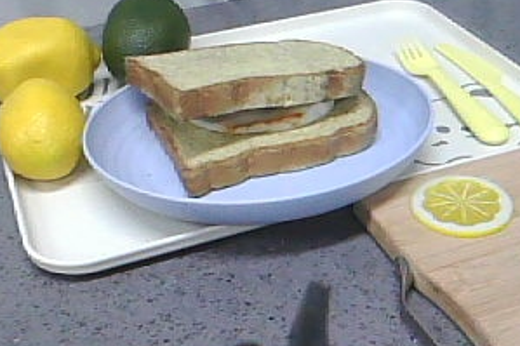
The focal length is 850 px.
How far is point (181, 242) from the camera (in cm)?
48.7
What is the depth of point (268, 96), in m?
0.511
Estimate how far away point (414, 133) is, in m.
0.539
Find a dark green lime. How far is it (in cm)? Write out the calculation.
Position in the image: (148, 25)
Endpoints: (102, 52), (182, 9)
Span in the image = sqrt((182 - 102)**2 + (52 - 9)**2) = 91 px
Physical span ~ 6.8 cm
Depth = focal length * physical span / span in the image = 850 * 6.8 / 91 = 63.5 cm
